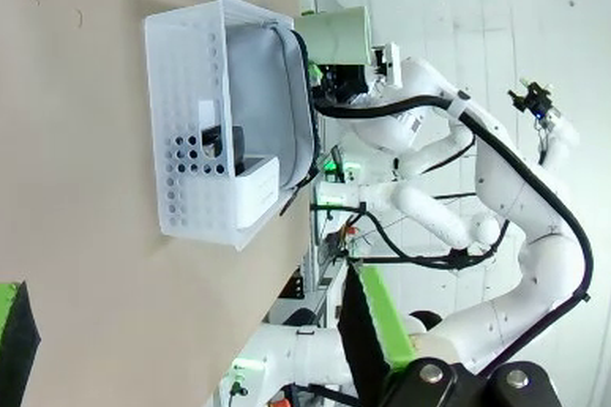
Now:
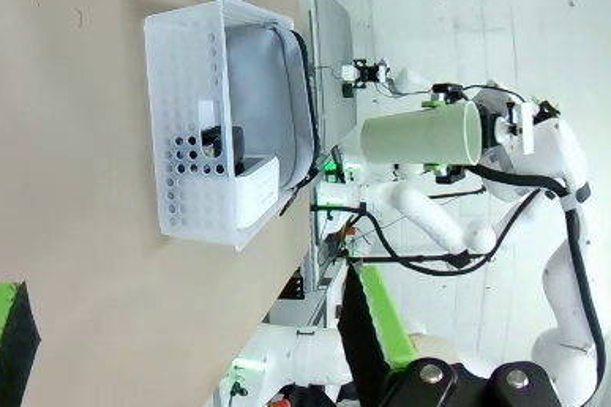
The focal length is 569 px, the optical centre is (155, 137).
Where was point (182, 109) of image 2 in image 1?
[182, 109]
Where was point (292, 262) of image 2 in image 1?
[292, 262]
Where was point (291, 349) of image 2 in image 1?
[291, 349]
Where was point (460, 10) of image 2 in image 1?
[459, 10]
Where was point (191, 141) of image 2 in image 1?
[191, 140]
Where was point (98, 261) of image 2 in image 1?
[99, 261]
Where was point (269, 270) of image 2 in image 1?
[269, 270]
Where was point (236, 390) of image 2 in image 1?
[235, 390]
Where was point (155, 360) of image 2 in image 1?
[155, 360]
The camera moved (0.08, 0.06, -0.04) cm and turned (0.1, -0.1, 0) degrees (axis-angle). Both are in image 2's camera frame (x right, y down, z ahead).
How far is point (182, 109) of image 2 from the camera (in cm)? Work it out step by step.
In image 1: (182, 109)
Lens distortion: small
Without the rotation = (182, 109) rotated by (-0.1, 0.1, 0) degrees = (183, 110)
Parallax in x = 183 − 182 = 1 px, too small to triangulate
Depth by eye ≈ 48.1 cm
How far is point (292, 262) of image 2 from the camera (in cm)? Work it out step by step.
In image 1: (292, 262)
Lens distortion: small
Without the rotation = (292, 262) rotated by (-0.1, 0.1, 0) degrees = (293, 263)
Parallax in x = 293 − 292 = 1 px, too small to triangulate
Depth by eye ≈ 98.5 cm
